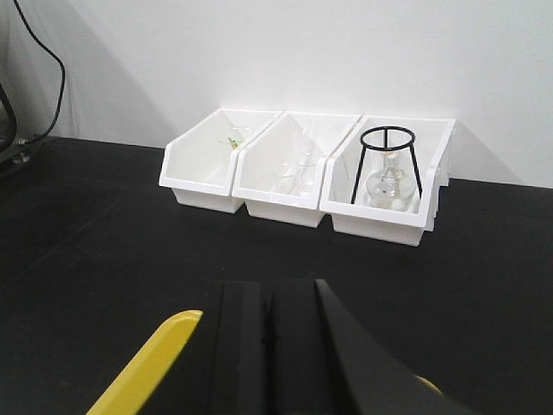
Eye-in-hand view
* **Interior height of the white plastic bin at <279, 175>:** 100 millimeters
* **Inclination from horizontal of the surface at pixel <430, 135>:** 55°
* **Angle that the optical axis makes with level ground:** 32°
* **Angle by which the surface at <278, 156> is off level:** 86°
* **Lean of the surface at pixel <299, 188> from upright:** 87°
